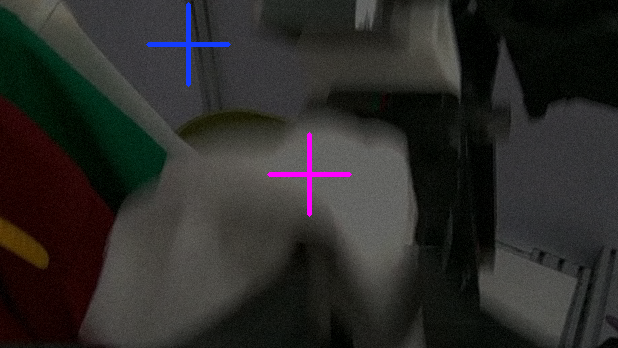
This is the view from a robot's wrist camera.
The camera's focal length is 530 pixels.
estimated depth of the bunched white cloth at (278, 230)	11.1 centimeters.
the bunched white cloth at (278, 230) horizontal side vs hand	Left.
